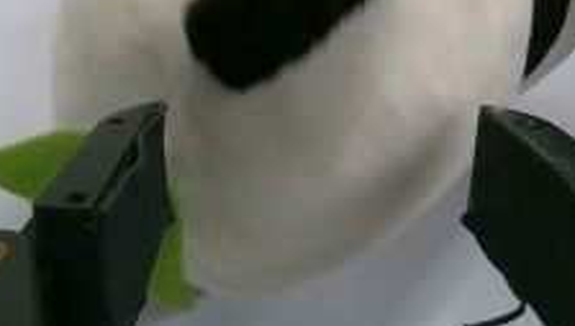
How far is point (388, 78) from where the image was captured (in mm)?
122

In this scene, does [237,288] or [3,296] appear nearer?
[3,296]

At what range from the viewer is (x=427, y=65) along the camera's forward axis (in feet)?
0.409

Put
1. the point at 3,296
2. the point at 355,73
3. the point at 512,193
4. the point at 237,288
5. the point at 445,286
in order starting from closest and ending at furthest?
the point at 3,296
the point at 512,193
the point at 355,73
the point at 237,288
the point at 445,286

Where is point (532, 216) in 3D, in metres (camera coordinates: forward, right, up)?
(0.083, 0.036, -0.008)

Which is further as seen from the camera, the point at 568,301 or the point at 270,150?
the point at 270,150

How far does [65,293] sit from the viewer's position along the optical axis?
0.240 feet

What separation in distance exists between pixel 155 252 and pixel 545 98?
289 millimetres

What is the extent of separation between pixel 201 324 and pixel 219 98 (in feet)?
0.279

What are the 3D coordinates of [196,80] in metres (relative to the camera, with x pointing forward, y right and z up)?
(0.122, -0.020, 0.018)

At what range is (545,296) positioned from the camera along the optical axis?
81mm

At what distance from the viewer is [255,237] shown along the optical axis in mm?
138

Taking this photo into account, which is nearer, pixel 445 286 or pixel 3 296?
pixel 3 296

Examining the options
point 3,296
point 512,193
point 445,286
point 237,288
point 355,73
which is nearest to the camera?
point 3,296

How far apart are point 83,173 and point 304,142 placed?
5.7cm

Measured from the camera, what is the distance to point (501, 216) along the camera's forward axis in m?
0.092

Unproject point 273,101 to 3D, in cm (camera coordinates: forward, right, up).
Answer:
(12.0, -0.3, 1.3)

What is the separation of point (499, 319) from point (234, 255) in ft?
0.404

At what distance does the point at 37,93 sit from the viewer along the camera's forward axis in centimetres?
20.8

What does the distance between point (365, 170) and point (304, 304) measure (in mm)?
80

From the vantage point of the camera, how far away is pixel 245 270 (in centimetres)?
14.7

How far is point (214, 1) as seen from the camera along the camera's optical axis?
11.0 cm
